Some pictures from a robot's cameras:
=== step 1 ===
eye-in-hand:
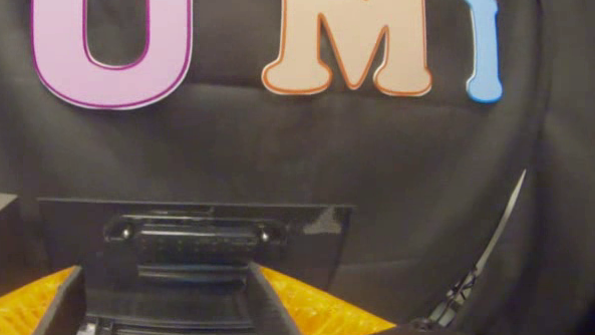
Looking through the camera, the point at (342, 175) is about 56.6 cm away.
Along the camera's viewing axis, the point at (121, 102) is 42.0 cm out.
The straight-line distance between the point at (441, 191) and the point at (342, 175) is 25.8 cm.
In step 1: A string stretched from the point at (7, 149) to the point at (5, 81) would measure 13.9 cm.
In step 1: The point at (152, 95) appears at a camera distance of 43.0 cm.
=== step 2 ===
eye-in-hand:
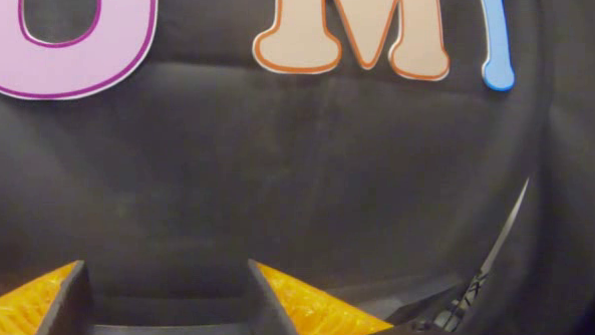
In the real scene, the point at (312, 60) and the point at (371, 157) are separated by 16.7 cm, point to point.
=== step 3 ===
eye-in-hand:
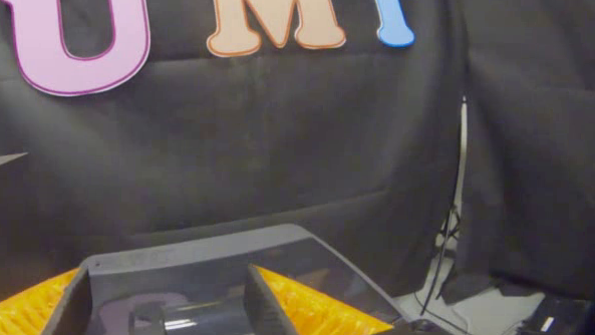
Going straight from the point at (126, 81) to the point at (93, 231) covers 30.6 cm.
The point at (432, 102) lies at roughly 80.2 cm from the camera.
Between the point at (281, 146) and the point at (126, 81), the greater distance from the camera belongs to the point at (281, 146).
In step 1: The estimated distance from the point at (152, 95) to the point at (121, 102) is 4.9 cm.
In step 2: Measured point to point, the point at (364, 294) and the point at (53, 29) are 64.8 cm apart.
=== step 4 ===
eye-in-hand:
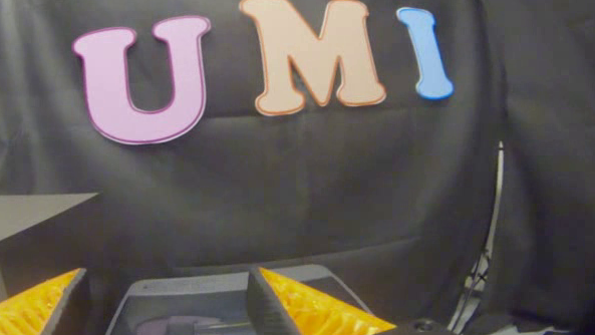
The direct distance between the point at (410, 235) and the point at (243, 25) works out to 67.6 cm.
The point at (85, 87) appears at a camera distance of 53.5 cm.
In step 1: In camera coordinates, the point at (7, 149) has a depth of 39.0 cm.
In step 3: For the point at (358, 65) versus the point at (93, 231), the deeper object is the point at (358, 65).
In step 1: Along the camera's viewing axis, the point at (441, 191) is 65.8 cm out.
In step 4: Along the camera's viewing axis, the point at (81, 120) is 53.8 cm out.
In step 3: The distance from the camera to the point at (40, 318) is 7.4 cm.
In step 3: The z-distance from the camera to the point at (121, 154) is 47.7 cm.
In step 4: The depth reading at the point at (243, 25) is 62.8 cm.
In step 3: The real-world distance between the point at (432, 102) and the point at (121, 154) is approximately 74.6 cm.
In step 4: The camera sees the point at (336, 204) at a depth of 70.6 cm.
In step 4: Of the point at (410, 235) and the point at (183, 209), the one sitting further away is the point at (410, 235).
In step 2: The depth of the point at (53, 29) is 24.9 cm.
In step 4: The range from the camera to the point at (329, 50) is 68.9 cm.
